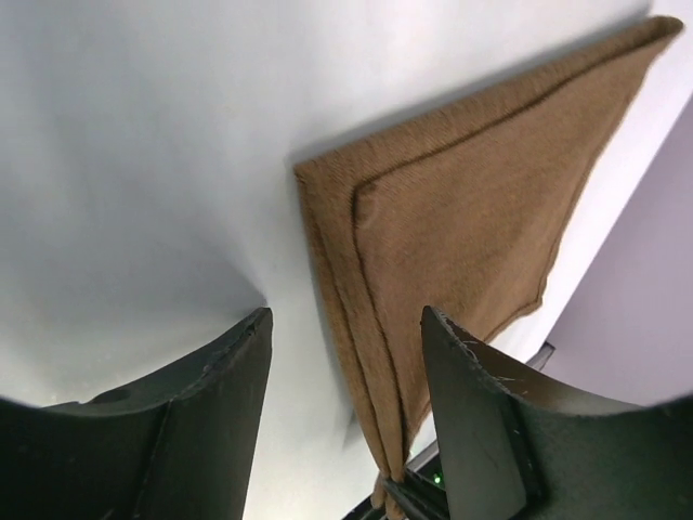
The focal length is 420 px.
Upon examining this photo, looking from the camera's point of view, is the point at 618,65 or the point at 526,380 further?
the point at 618,65

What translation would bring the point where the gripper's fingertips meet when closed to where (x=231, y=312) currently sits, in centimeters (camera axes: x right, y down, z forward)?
(-3.8, -0.1, -0.9)

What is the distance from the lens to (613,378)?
624mm

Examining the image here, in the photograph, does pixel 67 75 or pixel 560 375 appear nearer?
pixel 67 75

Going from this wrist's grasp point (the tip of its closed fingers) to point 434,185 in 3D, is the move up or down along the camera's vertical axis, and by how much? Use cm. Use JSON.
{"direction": "up", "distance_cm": 4.8}

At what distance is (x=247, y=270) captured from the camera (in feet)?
0.441

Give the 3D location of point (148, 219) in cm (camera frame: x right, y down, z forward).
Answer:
(-4.9, -1.1, 10.3)

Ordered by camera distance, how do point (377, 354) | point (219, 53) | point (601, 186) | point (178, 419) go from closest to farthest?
1. point (178, 419)
2. point (219, 53)
3. point (377, 354)
4. point (601, 186)

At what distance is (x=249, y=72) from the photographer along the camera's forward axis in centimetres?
10.0

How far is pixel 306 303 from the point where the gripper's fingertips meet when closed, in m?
0.022

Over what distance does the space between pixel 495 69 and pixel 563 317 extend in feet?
1.892

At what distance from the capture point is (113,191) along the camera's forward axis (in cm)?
9.4

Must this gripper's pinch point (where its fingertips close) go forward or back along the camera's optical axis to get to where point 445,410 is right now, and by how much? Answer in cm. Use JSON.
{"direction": "back", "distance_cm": 3.6}

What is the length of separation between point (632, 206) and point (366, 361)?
49.1 cm

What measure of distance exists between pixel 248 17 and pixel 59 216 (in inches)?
2.34

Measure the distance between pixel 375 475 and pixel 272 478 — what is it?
16.8 cm

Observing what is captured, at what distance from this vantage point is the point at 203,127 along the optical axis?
0.100 m

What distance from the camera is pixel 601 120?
230 millimetres

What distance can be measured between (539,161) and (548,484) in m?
0.190

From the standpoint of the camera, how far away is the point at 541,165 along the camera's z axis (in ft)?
0.717

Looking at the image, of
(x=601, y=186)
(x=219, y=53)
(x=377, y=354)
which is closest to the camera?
(x=219, y=53)

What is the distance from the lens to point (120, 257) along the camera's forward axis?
10.3cm

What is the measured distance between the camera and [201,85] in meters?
0.094

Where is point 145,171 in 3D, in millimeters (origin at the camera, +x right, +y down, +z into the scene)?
(-47, -21, 96)

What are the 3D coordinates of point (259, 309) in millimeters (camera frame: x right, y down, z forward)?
(-30, 15, 142)

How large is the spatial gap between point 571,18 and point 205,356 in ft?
0.661
